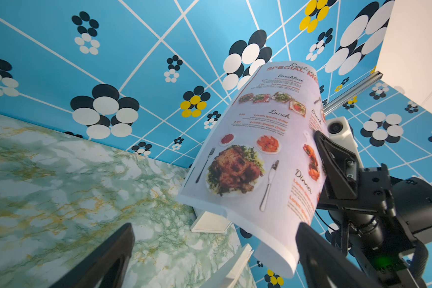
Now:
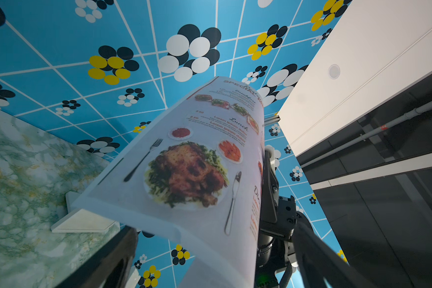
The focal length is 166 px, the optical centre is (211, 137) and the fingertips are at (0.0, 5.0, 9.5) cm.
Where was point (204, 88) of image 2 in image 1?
[247, 87]
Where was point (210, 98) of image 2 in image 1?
[252, 96]
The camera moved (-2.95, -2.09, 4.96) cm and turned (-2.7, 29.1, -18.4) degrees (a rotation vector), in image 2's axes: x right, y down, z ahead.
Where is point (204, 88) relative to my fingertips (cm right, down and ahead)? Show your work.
In image 1: (247, 87)
Lens distortion: small, but non-square pixels can throw off triangulation
Depth by eye ≈ 20.6 cm
Right of the camera ≈ -0.8 cm
Down from the camera ≈ -5.7 cm
Offset = (right, down, depth) − fingertips = (-0.8, -5.7, 20.6) − (0.0, 5.0, 9.5) = (-0.8, -10.7, 11.1) cm
Would the fingertips close on that exact spot? no
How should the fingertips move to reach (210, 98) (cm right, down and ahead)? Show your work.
In image 1: (252, 96)
Lens distortion: small, but non-square pixels can throw off triangulation
Depth by eye ≈ 18.6 cm
Right of the camera ≈ -0.1 cm
Down from the camera ≈ -4.1 cm
Offset = (right, down, depth) − fingertips = (-0.1, -4.1, 18.6) − (0.0, 5.0, 9.5) = (-0.1, -9.1, 9.1) cm
Would the fingertips close on that exact spot? no
